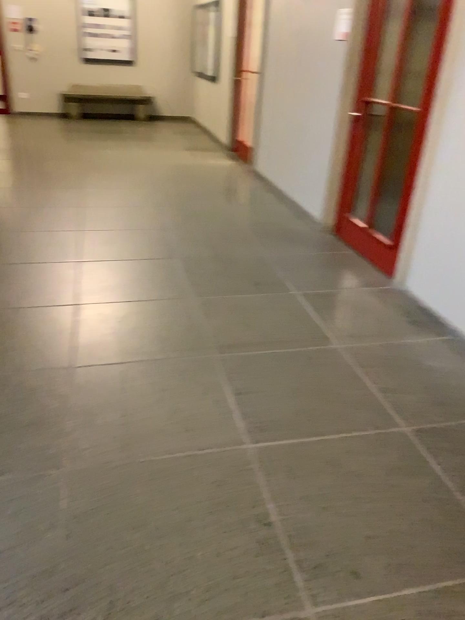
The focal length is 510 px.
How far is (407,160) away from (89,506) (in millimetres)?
2850

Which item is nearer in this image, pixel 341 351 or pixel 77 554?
pixel 77 554

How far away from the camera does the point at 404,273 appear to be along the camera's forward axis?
3328mm

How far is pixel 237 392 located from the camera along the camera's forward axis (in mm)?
2361

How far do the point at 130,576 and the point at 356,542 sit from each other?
72cm

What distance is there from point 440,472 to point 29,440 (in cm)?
159

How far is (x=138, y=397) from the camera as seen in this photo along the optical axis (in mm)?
2281

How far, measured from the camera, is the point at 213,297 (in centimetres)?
322

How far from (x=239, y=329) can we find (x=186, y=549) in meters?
1.44

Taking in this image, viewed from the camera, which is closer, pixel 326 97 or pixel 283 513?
pixel 283 513

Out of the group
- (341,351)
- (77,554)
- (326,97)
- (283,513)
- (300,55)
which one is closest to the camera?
(77,554)

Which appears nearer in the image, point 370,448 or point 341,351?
point 370,448

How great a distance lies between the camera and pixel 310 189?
469 centimetres

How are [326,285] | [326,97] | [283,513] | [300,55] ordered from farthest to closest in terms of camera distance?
[300,55]
[326,97]
[326,285]
[283,513]

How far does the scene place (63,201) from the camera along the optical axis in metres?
4.90

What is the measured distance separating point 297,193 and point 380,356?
2627 millimetres

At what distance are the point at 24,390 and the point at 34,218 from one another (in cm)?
256

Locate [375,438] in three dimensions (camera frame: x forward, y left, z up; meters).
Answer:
(2.12, -0.59, -0.56)

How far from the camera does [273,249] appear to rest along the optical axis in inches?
159

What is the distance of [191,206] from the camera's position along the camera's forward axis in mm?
4977

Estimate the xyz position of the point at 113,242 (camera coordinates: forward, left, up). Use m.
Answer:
(4.00, 0.92, 0.48)

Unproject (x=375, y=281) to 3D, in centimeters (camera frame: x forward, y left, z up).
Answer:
(363, -102, 16)

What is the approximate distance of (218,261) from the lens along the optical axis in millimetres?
3766
